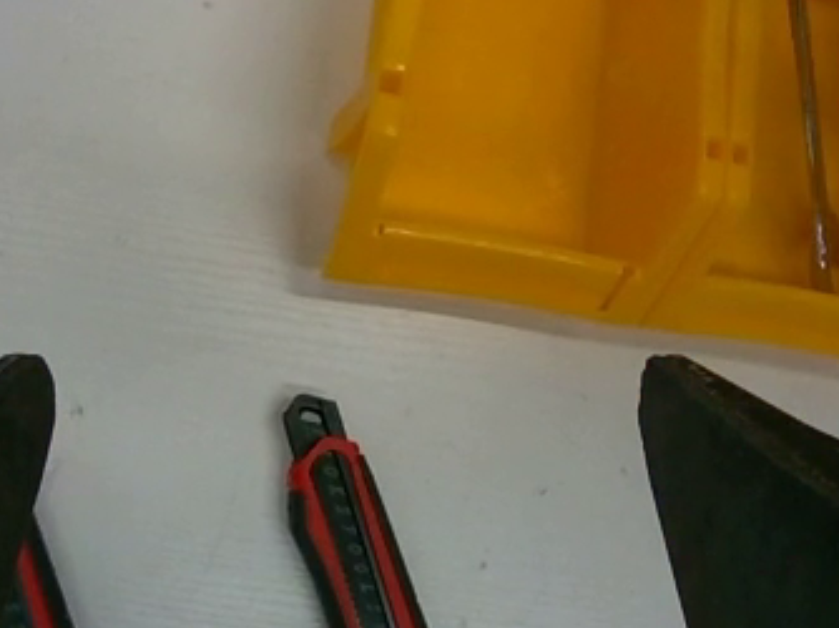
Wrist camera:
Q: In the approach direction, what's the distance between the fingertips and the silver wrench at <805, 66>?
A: About 9.7 inches along the axis.
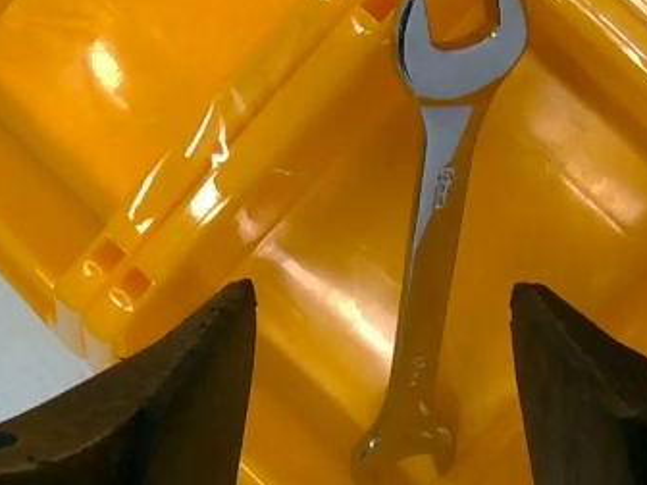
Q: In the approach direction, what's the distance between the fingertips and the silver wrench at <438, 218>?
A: About 1.6 inches along the axis.
